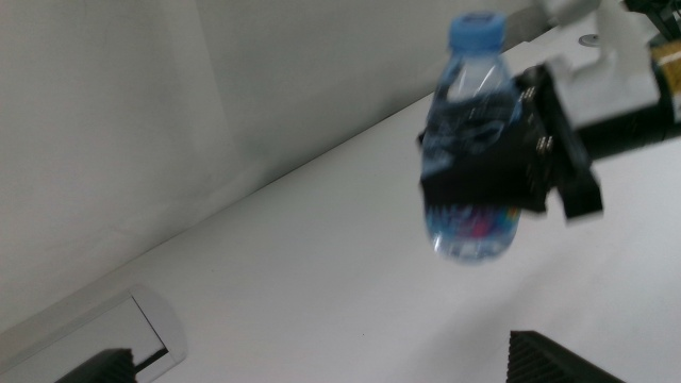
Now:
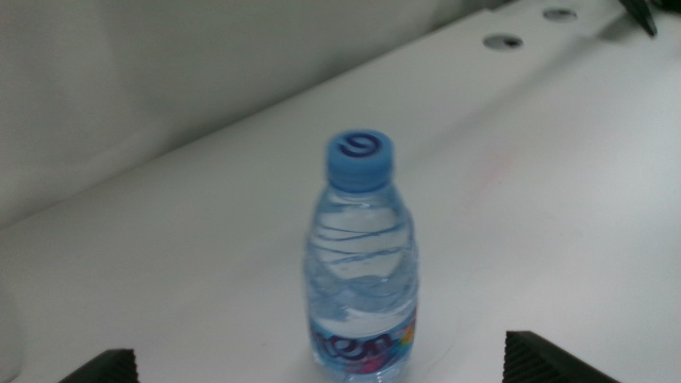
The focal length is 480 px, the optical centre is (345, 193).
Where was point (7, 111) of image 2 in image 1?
[158, 160]
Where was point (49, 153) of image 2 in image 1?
[183, 191]
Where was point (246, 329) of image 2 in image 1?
[349, 320]
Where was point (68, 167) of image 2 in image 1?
[195, 201]
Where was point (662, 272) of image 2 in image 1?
out of view
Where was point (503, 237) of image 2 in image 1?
[550, 243]
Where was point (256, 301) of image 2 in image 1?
[354, 299]
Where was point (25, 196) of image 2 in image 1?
[165, 225]
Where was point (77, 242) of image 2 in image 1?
[206, 259]
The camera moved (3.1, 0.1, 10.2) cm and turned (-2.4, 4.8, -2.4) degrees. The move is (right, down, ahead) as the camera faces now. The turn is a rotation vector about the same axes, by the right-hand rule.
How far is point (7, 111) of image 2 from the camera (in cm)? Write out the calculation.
Same point in image 1: (158, 160)
Lens distortion: small
Without the rotation = (158, 160) rotated by (2.4, -4.8, 2.4) degrees = (111, 129)
Parallax in x = 111 - 7 = 104 px
Pixels from centre = 111 - 345 = -234 px
Depth = (focal length * move right - pixels from centre * move ahead) / parallax = (480 * 3.1 - (-234) * 10.2) / 104 = (1488 - (-2386.8)) / 104 = 3874.8 / 104 = 37.3 cm
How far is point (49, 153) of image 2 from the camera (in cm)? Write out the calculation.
Same point in image 1: (183, 191)
Lens distortion: small
Without the rotation = (183, 191) rotated by (2.4, -4.8, 2.4) degrees = (137, 163)
Parallax in x = 137 - 49 = 88 px
Pixels from centre = 137 - 345 = -208 px
Depth = (focal length * move right - pixels from centre * move ahead) / parallax = (480 * 3.1 - (-208) * 10.2) / 88 = (1488 - (-2121.6)) / 88 = 3609.6 / 88 = 41.0 cm
